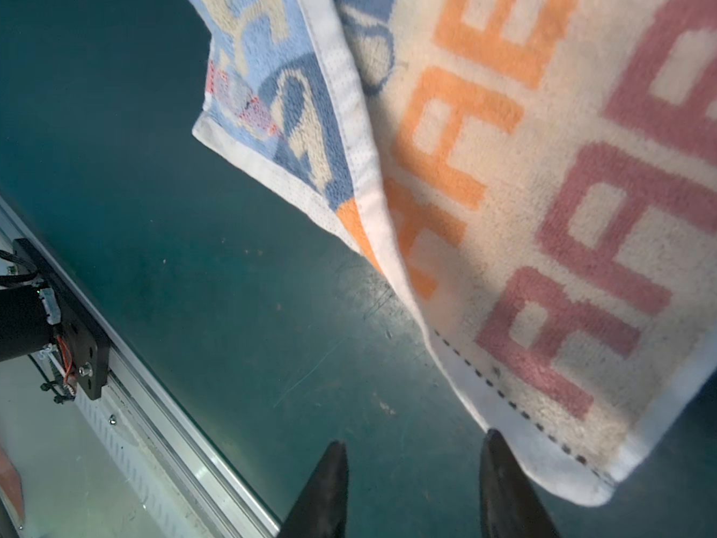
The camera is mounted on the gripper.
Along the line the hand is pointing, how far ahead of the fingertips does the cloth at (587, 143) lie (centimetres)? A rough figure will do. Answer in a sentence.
The approach-axis offset between the TCP and the cloth at (587, 143) is 5 cm.
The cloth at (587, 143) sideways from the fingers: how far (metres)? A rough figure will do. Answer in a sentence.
The horizontal offset in the image from the tool tip to the cloth at (587, 143) is 0.06 m right.
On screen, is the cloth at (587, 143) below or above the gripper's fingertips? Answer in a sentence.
In the picture, the cloth at (587, 143) is above the gripper's fingertips.
